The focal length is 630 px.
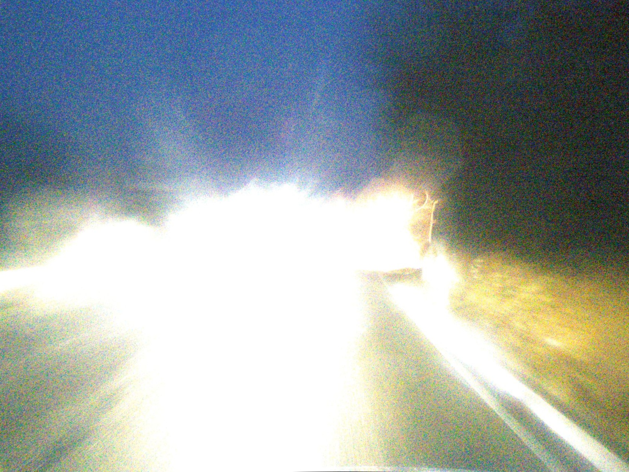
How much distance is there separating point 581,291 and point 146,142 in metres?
12.0

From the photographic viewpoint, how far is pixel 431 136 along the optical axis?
27.4m

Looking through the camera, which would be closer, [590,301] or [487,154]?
[590,301]

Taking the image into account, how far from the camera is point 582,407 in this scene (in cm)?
543

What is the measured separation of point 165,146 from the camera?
56.4ft

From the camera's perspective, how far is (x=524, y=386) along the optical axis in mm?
6399

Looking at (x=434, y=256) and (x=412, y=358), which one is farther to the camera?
(x=434, y=256)

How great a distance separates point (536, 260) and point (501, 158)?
22.5 ft

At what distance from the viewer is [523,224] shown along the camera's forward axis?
57.1 feet

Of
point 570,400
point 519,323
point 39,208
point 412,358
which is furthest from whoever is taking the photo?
point 39,208

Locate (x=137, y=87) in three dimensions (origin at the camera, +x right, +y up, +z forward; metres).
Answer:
(-4.65, 3.72, 16.90)

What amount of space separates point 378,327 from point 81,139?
1002cm

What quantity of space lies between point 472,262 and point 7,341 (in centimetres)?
1151

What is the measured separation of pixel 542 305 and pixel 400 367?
3.74 meters

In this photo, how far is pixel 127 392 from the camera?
6197 mm

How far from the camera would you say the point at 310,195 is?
2814 inches

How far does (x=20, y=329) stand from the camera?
32.9 ft

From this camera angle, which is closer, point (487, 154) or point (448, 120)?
point (487, 154)

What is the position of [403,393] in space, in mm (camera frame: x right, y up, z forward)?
(895, -1512, 6368)

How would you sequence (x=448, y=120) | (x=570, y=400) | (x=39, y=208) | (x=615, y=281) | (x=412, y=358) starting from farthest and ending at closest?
1. (x=448, y=120)
2. (x=39, y=208)
3. (x=615, y=281)
4. (x=412, y=358)
5. (x=570, y=400)

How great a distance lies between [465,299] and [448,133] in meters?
13.3

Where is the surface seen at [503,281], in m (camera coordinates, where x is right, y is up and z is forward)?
(4.01, -0.91, 13.30)

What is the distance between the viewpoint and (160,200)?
1747 cm
